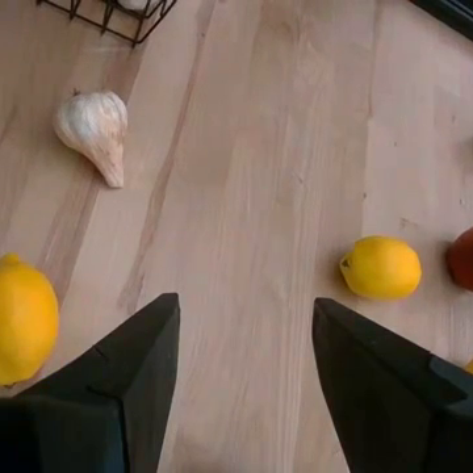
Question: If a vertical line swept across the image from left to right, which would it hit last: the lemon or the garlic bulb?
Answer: the garlic bulb

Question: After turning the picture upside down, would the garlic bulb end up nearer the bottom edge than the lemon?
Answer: yes

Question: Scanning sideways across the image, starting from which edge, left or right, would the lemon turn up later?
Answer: right

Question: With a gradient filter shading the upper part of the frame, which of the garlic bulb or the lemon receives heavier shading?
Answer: the garlic bulb

